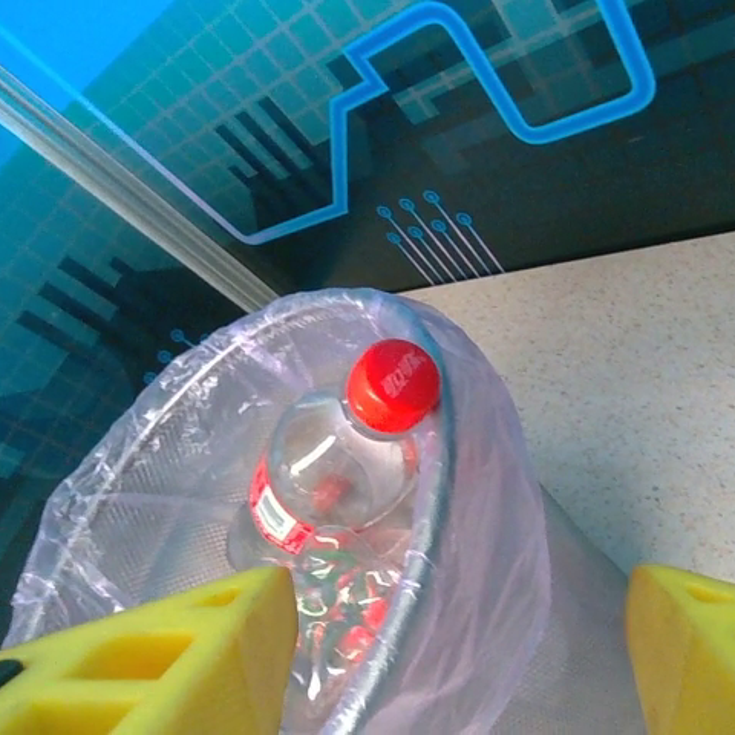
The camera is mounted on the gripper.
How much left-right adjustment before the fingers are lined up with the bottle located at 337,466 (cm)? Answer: left 4.7 cm
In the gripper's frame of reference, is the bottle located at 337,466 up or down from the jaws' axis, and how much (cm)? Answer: down 6.5 cm
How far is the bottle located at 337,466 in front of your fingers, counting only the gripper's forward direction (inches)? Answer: around 5.0 in
